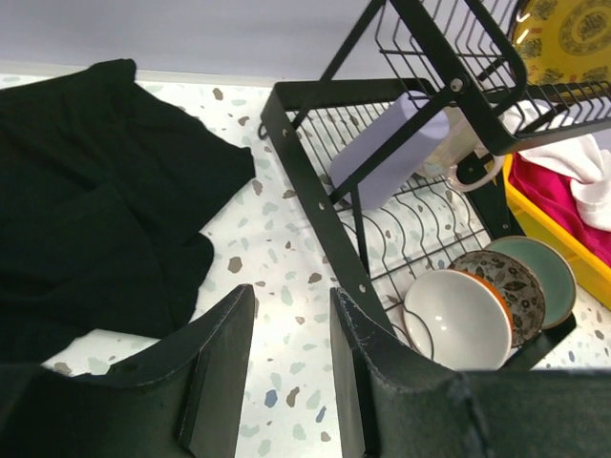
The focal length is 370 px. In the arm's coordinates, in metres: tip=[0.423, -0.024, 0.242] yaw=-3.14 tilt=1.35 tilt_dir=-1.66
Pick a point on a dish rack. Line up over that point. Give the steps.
Dish rack: at (446, 50)
Where the gripper would land: (201, 368)
Error right in the image ≈ 0.098 m
Error up in the image ≈ 0.175 m
Image right, in the arm's axes = (cos(yaw), sin(yaw)) = (cos(-3.14), sin(-3.14)) = (-1.000, -0.002)
Image up, in the arm's axes = (-sin(yaw), cos(yaw)) = (0.002, -1.000)
Move = error right · image right + error up · image up = 0.098 · (-1.000, -0.002) + 0.175 · (0.002, -1.000) = (-0.098, -0.175) m
Goal = tip + move = (0.423, -0.024) + (-0.098, -0.175) = (0.325, -0.199) m
Length of the move = √((-0.098)² + (-0.175)²) = 0.201 m
Lined up before moving (within 0.02 m)? 0.201 ≥ 0.02, so no
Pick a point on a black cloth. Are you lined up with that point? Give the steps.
Black cloth: at (115, 178)
Where the gripper would land: (201, 368)
Error right in the image ≈ -0.105 m
Error up in the image ≈ 0.160 m
Image right, in the arm's axes = (cos(yaw), sin(yaw)) = (cos(-3.14), sin(-3.14)) = (-1.000, -0.002)
Image up, in the arm's axes = (-sin(yaw), cos(yaw)) = (0.002, -1.000)
Move = error right · image right + error up · image up = -0.105 · (-1.000, -0.002) + 0.160 · (0.002, -1.000) = (0.105, -0.160) m
Goal = tip + move = (0.423, -0.024) + (0.105, -0.160) = (0.528, -0.184) m
Length of the move = √(0.105² + (-0.160)²) = 0.191 m
Lined up (within 0.02 m)? 0.191 ≥ 0.02, so no
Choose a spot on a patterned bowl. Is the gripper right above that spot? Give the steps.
Patterned bowl: at (512, 279)
Where the gripper would land: (201, 368)
Error right in the image ≈ 0.341 m
Error up in the image ≈ 0.109 m
Image right, in the arm's axes = (cos(yaw), sin(yaw)) = (cos(-3.14), sin(-3.14)) = (-1.000, -0.002)
Image up, in the arm's axes = (-sin(yaw), cos(yaw)) = (0.002, -1.000)
Move = error right · image right + error up · image up = 0.341 · (-1.000, -0.002) + 0.109 · (0.002, -1.000) = (-0.341, -0.110) m
Goal = tip + move = (0.423, -0.024) + (-0.341, -0.110) = (0.082, -0.134) m
Length of the move = √((-0.341)² + (-0.110)²) = 0.358 m
Lined up (within 0.02 m)? 0.358 ≥ 0.02, so no
